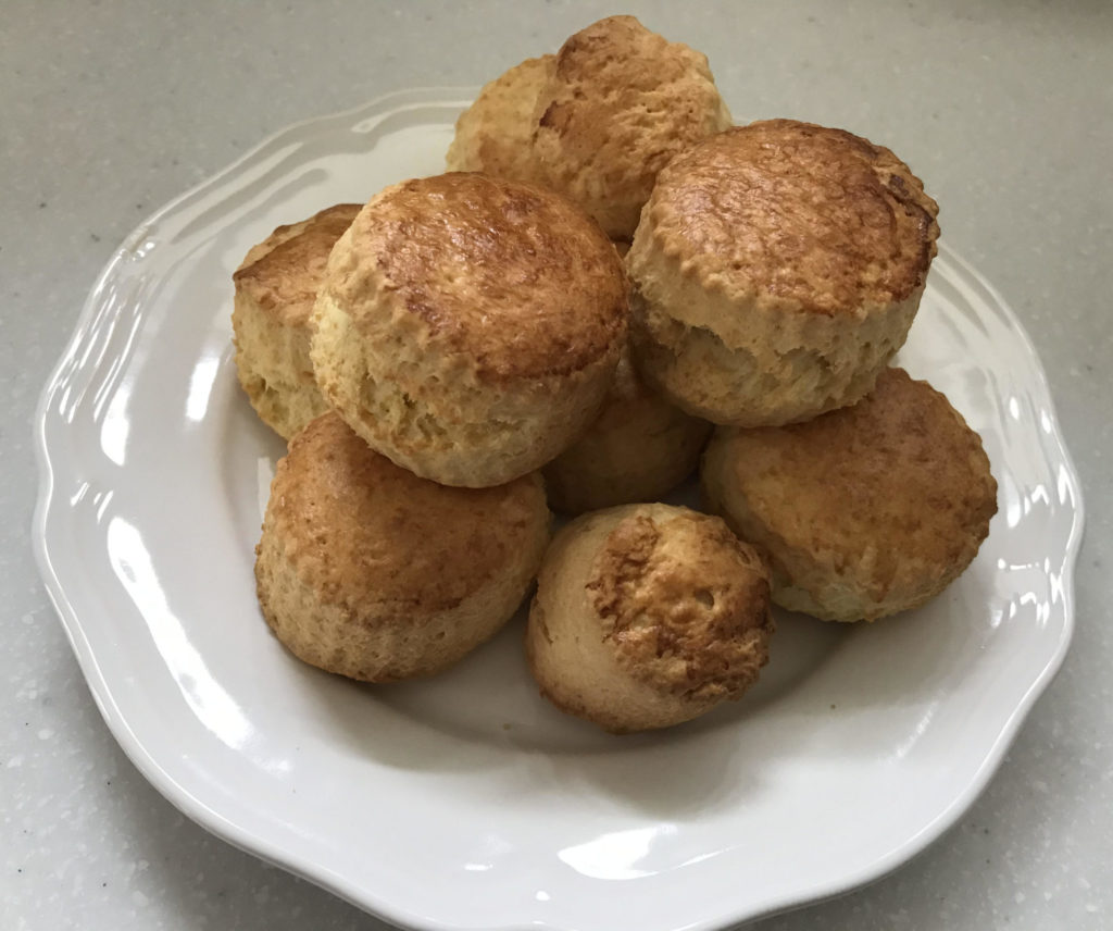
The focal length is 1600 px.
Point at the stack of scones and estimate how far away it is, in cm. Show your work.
Position in the image: (605, 396)
Edge pixels: (277, 468), (907, 334)
Span in pixels = sqrt((907 - 277)**2 + (468 - 334)**2) = 644 px
True span ~ 13.7 cm
Distance from the camera = focal length * true span / span in pixels = 1600 * 13.7 / 644 = 34.0 cm
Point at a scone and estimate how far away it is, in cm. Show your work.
Position in the image: (469, 326)
Edge pixels: (337, 409), (609, 241)
Span in pixels = sqrt((609 - 337)**2 + (409 - 241)**2) = 320 px
True span ~ 6.5 cm
Distance from the camera = focal length * true span / span in pixels = 1600 * 6.5 / 320 = 32.5 cm
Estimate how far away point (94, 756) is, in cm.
36.0
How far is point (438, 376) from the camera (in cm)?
31.5
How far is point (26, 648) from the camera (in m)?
0.375
